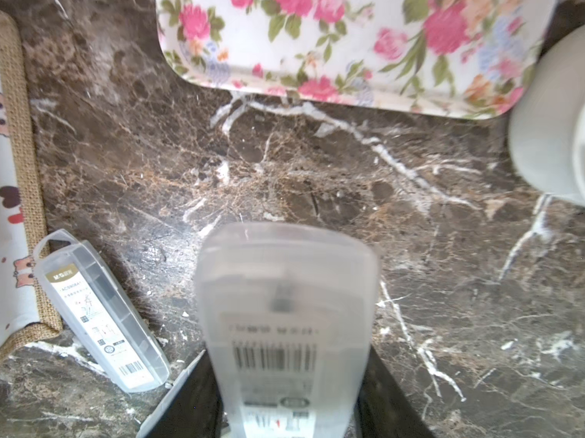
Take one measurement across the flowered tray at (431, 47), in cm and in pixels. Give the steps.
Physical size: about 21.3 cm
Edge pixels: (162, 48), (539, 48)
Size in pixels = 539 - 162 = 377 px
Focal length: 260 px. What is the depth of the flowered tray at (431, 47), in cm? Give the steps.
Depth = focal length * physical size / size in pixels = 260 * 21.3 / 377 = 14.7 cm
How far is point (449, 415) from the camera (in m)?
0.258
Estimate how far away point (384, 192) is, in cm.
18.8
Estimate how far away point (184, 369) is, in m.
0.223
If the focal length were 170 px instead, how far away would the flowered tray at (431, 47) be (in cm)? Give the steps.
Depth = focal length * physical size / size in pixels = 170 * 21.3 / 377 = 9.6 cm
